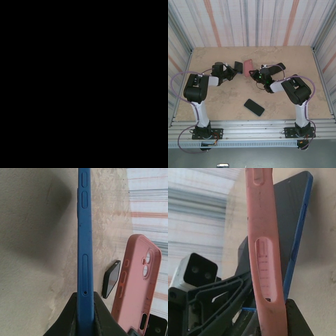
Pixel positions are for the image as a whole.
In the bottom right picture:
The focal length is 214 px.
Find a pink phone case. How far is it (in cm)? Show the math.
Position in the image: (263, 239)
Edges: (248, 240), (278, 238)
Apparent size = √((278 − 248)² + (240 − 238)²) = 30 px
Actual size ≈ 1.1 cm
Depth = focal length × actual size ÷ apparent size = 214 × 1.1 ÷ 30 = 7.8 cm
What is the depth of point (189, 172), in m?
0.57
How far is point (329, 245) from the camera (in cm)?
19.2
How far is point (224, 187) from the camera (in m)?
0.64
